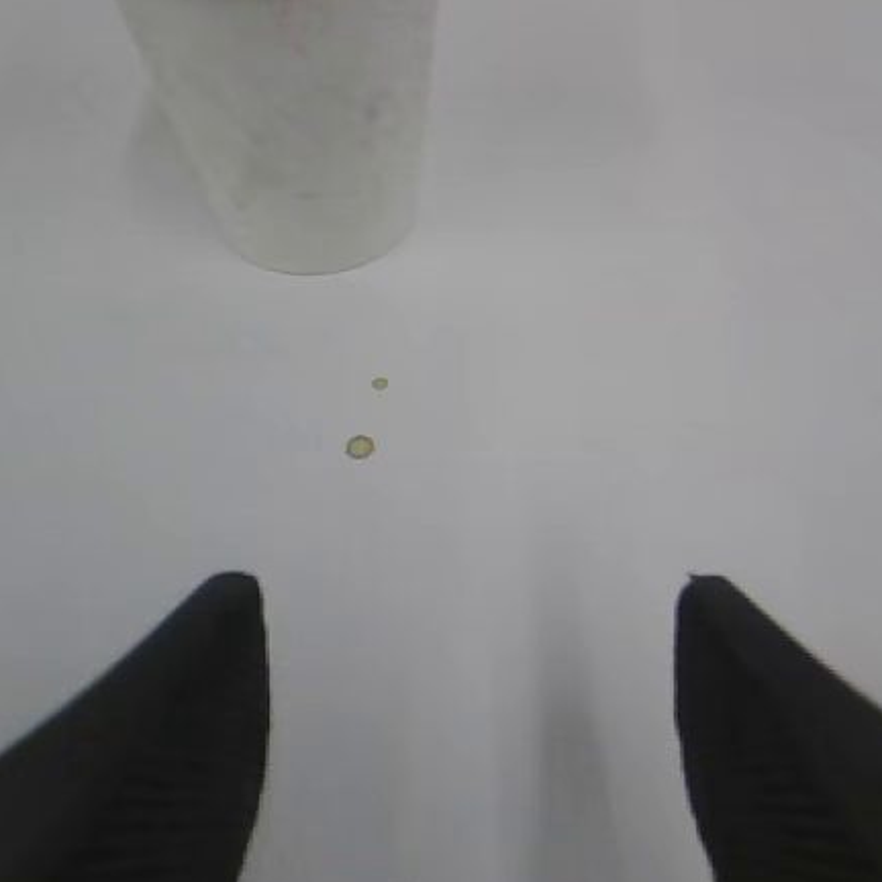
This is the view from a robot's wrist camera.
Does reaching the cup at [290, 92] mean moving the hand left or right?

Left for the cup at [290, 92].

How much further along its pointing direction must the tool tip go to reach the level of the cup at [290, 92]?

About 10.8 cm along the axis.

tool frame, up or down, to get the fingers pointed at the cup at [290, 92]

Move up.

